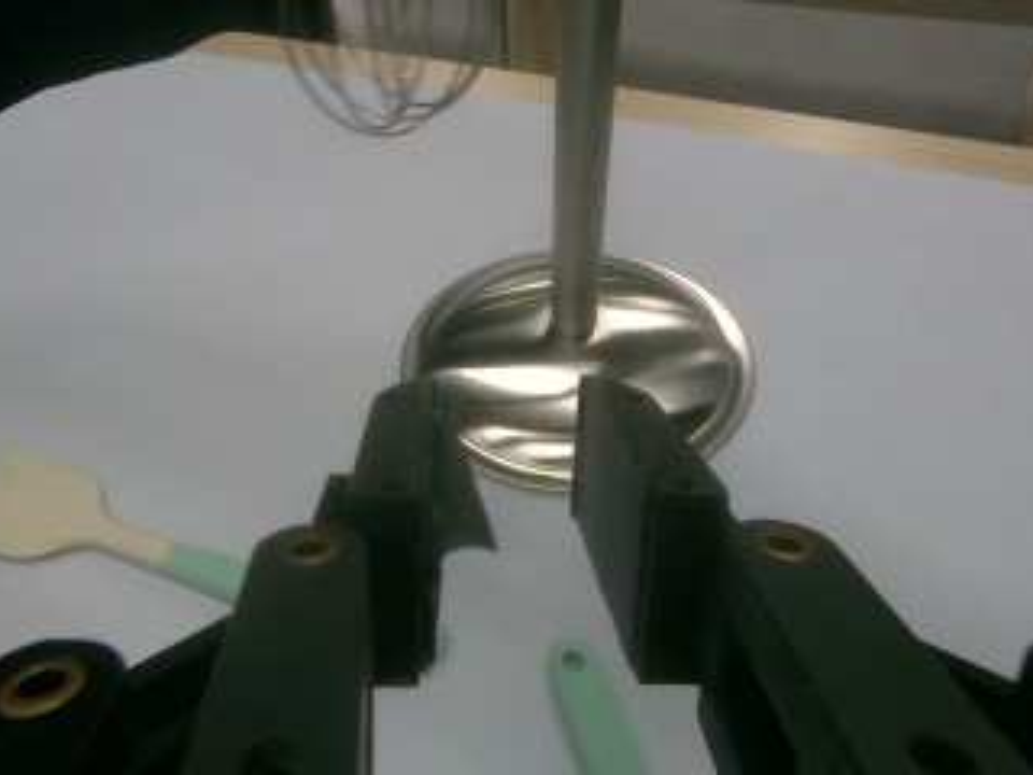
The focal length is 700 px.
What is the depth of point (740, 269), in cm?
33.9
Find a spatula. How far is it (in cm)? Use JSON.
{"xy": [30, 508], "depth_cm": 27.7}
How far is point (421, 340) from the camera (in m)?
0.32
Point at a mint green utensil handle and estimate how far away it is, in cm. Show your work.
Pixel: (585, 699)
Edge pixels: (563, 722), (617, 700)
Apparent size = sqrt((617 - 563)**2 + (722 - 700)**2) = 58 px
Actual size ~ 1.7 cm
Depth = focal length * actual size / apparent size = 700 * 1.7 / 58 = 20.5 cm
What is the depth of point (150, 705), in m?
0.06
